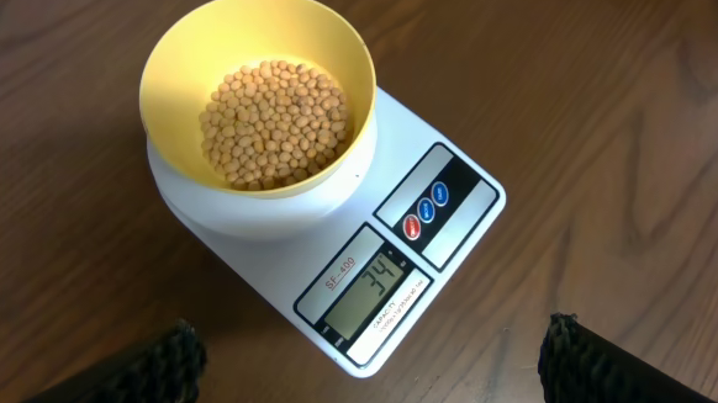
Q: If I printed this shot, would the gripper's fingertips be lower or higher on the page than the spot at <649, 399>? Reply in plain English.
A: In the shot, the gripper's fingertips appear higher than the spot at <649, 399>.
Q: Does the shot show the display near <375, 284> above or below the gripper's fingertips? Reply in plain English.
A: In the shot, the display near <375, 284> is above the gripper's fingertips.
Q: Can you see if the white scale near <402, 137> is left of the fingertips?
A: No
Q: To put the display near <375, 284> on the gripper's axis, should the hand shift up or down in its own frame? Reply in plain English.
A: In the end effector's frame, the vertical direction toward the display near <375, 284> is down.
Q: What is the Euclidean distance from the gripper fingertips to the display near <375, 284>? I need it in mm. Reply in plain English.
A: Right now, the display near <375, 284> is 146mm from the gripper tips.
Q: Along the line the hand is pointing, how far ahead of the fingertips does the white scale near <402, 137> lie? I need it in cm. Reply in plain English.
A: Depth-wise, along the approach, the white scale near <402, 137> lies in front of the fingers by 18.7cm.
